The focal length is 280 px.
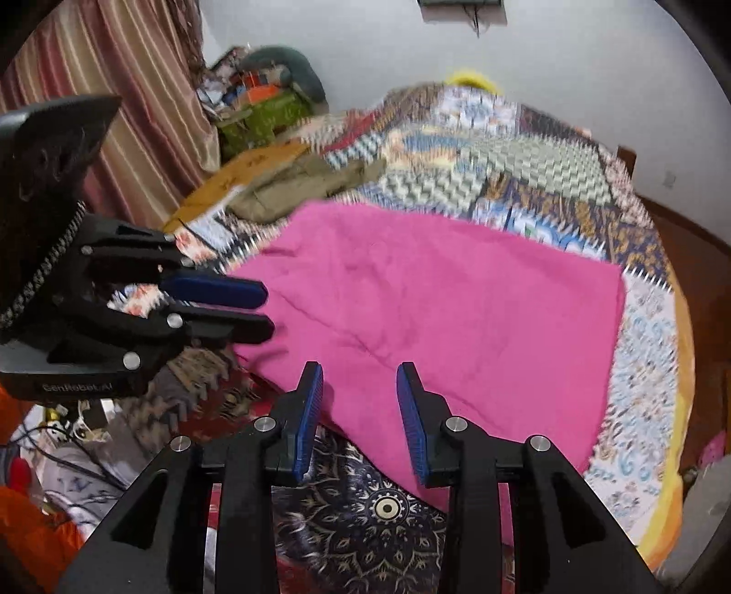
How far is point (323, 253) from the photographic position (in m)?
0.23

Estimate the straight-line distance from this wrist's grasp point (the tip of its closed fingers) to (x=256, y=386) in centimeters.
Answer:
7.0

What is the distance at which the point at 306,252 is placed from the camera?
0.768ft

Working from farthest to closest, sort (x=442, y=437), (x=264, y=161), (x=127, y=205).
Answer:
(x=127, y=205) → (x=264, y=161) → (x=442, y=437)

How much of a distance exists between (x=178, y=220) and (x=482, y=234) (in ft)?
2.55

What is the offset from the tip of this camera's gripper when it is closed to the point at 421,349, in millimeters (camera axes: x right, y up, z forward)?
(35, 10, 29)

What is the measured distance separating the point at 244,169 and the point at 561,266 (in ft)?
2.95

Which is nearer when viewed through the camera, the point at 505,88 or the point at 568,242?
the point at 568,242

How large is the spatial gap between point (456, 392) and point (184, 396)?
6.69 inches

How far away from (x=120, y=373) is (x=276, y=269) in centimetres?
16.2

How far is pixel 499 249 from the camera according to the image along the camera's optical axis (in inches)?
9.38

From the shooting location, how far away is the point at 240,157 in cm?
89.2

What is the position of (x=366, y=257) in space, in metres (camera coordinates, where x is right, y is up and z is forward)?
(0.007, 0.035, 0.216)

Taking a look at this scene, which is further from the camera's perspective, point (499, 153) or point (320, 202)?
point (499, 153)

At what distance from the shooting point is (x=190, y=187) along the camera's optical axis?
1429mm

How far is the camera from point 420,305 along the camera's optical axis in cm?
17.6

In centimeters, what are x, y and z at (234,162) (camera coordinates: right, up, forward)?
(-45.2, 51.8, 87.8)

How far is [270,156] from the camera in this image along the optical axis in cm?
81.0

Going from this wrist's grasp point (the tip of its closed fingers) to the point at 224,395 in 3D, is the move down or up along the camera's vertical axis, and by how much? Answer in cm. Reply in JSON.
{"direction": "down", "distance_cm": 2.0}

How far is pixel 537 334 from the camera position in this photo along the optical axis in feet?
0.55

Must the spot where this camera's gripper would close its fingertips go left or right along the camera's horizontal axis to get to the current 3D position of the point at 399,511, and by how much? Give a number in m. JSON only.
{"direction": "right", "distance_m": 0.019}

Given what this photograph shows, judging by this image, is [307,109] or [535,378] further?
[307,109]

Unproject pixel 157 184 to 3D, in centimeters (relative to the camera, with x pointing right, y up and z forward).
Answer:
(-116.4, 69.0, 123.9)

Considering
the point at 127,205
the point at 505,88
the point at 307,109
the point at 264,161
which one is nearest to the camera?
the point at 264,161

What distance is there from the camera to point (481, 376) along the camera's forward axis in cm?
14.9

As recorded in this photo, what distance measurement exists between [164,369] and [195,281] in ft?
0.32

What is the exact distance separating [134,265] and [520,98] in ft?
5.26
